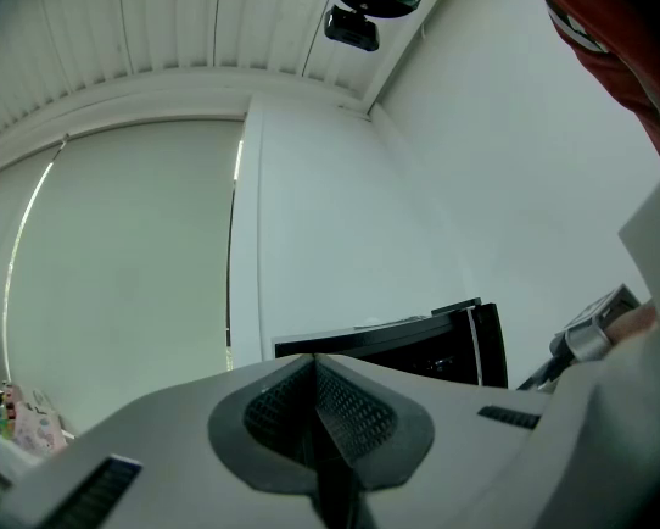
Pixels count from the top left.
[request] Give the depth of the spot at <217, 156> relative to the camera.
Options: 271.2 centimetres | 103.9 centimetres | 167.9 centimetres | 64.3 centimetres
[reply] 103.9 centimetres
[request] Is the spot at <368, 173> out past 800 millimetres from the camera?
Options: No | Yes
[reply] Yes
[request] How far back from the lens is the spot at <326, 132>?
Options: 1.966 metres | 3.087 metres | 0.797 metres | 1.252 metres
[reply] 1.252 metres
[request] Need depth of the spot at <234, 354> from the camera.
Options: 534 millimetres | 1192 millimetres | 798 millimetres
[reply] 534 millimetres
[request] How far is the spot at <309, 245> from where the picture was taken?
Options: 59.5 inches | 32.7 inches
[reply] 32.7 inches
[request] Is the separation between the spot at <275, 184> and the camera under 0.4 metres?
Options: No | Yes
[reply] No
